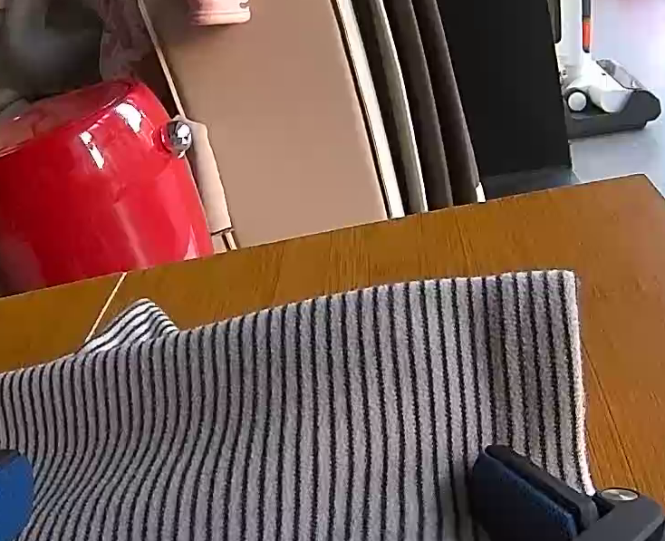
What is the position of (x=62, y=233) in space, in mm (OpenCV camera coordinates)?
(-258, -37, 612)

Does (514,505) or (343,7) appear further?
(343,7)

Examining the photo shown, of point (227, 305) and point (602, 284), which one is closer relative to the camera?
point (602, 284)

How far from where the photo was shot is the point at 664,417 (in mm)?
177

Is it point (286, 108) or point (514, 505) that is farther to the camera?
point (286, 108)

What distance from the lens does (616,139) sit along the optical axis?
1.554 meters

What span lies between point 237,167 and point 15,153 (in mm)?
314

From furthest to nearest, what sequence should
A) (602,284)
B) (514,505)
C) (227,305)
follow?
(227,305)
(602,284)
(514,505)

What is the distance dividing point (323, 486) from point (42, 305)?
0.818 ft

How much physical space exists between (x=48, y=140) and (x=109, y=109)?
0.225ft

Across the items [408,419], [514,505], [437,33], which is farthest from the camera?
[437,33]

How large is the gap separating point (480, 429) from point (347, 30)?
2.400 ft

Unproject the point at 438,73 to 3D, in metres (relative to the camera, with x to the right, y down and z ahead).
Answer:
(0.169, -0.304, 1.014)

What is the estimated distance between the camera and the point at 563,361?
0.436 feet

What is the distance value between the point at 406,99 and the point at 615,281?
0.794m

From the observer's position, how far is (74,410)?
15.3cm

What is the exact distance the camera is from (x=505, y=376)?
135 mm

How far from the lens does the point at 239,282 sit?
11.85 inches

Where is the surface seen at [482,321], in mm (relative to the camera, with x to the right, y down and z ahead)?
(32, 10, 139)

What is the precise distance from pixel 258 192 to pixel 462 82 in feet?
1.961

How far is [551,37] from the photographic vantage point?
4.253 ft

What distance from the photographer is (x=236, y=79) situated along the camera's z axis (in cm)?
78.9

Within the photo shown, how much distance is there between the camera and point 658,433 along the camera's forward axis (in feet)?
0.565
